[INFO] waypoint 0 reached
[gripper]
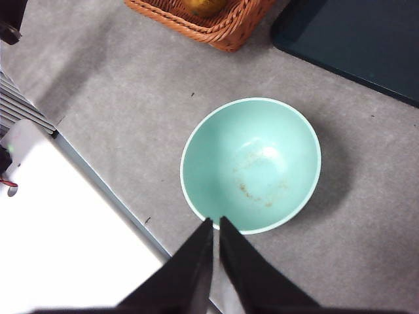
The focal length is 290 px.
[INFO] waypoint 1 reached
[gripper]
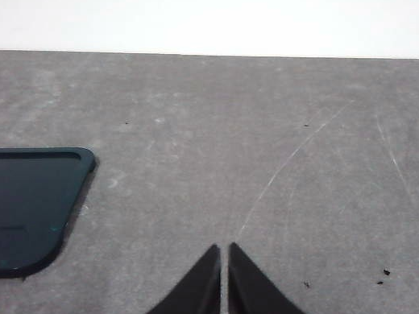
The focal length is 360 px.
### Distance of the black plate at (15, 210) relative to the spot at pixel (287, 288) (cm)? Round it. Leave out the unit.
23

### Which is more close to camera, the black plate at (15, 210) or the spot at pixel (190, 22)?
black plate at (15, 210)

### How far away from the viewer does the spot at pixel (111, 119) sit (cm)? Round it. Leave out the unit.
46

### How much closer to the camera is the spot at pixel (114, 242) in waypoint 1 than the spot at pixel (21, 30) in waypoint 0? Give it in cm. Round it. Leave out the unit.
28

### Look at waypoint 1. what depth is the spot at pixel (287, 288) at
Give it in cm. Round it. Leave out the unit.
25

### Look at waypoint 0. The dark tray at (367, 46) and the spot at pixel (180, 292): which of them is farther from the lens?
dark tray at (367, 46)

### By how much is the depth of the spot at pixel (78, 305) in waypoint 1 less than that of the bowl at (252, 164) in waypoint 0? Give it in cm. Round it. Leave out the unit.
7

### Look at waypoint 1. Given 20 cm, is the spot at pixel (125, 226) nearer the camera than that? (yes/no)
No.

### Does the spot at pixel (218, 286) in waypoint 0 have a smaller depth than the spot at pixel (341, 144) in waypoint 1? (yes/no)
Yes.

